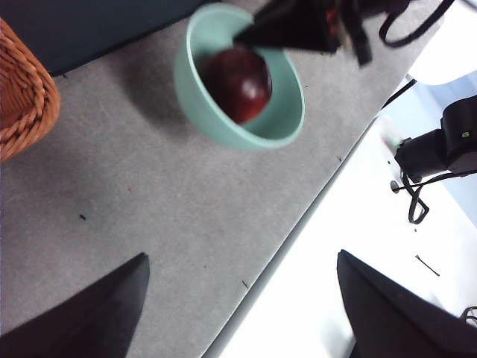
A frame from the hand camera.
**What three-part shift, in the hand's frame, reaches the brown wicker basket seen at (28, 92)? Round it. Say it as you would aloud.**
fourteen centimetres left, then five centimetres up, then twelve centimetres forward

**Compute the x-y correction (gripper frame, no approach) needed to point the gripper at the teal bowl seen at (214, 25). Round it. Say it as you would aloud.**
three centimetres left, then nine centimetres up

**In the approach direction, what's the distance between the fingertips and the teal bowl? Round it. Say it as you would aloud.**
twenty-two centimetres

